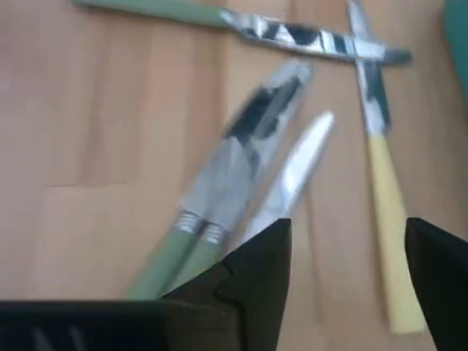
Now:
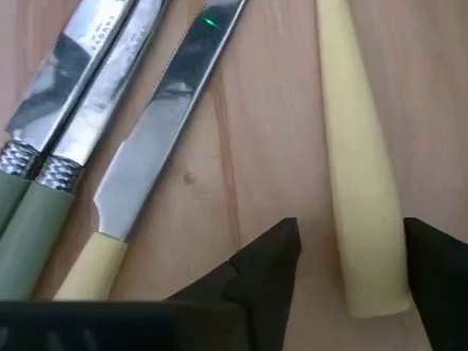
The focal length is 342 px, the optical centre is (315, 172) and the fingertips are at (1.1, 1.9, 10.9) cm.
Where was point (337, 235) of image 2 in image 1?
[383, 279]
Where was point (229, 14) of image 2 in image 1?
[316, 152]
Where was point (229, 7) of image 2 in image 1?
[316, 147]
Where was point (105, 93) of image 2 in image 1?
[242, 188]
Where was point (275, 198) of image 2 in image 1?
[341, 263]
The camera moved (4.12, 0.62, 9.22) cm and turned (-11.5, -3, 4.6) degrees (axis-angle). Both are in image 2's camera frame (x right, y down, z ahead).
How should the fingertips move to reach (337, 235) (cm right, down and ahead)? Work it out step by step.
In image 1: (383, 279)
Lens distortion: small
Without the rotation = (383, 279) rotated by (11.5, 3, -4.6) degrees = (404, 202)
Parallax in x = 404 − 337 = 67 px
Pixels from centre = 404 − 315 = 89 px
Depth = (focal length × move right − pixels from centre × move ahead) ÷ parallax = (342 × 4.12 − 89 × 9.22) ÷ 67 = (1409.04 − 820.58) ÷ 67 = 588.46 ÷ 67 = 8.8 cm
Right of the camera = (x − centre x) × depth ÷ focal length = (337 − 315) × 8.8 ÷ 342 = 0.6 cm
Down from the camera = (y − centre y) × depth ÷ focal length = (235 − 172) × 8.8 ÷ 342 = 1.6 cm
Offset = (right, down, depth) − fingertips = (0.6, 1.6, 8.8) − (1.1, 1.9, 10.9) = (-0.5, -0.3, -2.1) cm
If I closed now, would that point be between the fingertips? yes
